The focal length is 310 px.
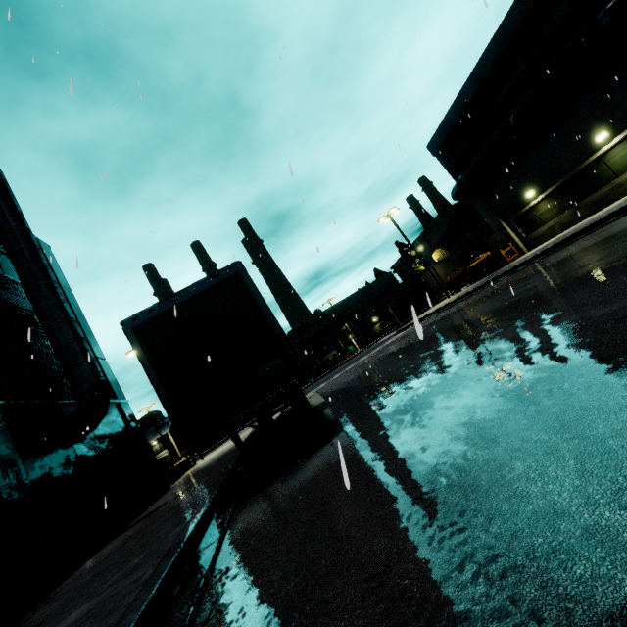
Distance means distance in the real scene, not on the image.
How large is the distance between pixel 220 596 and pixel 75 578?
6.87 m

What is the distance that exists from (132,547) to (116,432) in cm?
922

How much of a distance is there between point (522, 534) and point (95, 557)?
35.4 feet

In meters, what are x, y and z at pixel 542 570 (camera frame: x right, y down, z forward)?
(0.98, 1.10, 1.34)

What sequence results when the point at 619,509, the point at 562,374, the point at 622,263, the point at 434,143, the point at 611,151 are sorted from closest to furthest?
1. the point at 619,509
2. the point at 562,374
3. the point at 622,263
4. the point at 611,151
5. the point at 434,143

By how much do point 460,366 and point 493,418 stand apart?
98.1 inches

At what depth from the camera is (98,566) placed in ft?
21.6

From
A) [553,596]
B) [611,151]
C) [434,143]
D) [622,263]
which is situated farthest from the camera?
[434,143]

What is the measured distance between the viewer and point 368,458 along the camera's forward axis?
3.81 meters

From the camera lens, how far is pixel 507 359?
4160mm

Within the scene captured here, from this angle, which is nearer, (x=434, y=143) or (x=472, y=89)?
(x=472, y=89)

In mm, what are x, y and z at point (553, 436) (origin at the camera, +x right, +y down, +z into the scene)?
(1622, 833, 2123)

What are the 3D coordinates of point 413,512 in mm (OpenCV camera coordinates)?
(724, 1437, 2260)

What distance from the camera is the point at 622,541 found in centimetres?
126

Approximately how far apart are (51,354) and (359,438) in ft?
44.8

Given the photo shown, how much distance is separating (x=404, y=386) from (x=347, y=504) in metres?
3.78

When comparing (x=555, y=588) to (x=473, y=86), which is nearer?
(x=555, y=588)

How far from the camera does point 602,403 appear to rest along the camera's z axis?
2135mm

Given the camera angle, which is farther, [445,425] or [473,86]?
[473,86]

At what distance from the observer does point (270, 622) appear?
208cm

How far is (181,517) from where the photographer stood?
6066 mm

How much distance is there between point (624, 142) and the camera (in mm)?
14938

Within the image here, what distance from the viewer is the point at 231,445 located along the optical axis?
1884 centimetres
